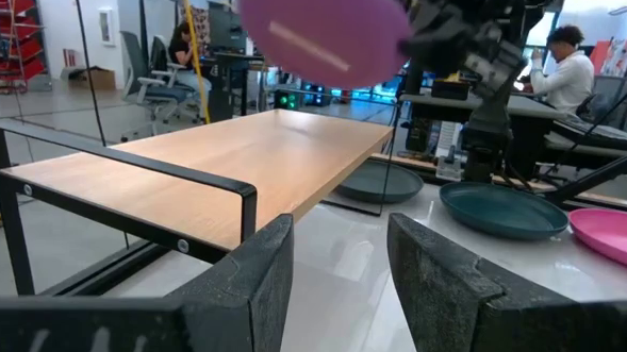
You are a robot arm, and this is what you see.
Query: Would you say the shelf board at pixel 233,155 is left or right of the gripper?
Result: left
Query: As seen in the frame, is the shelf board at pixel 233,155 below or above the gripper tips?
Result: above
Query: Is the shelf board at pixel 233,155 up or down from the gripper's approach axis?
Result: down
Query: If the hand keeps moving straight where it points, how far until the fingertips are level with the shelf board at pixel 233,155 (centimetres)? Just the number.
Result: 21.6
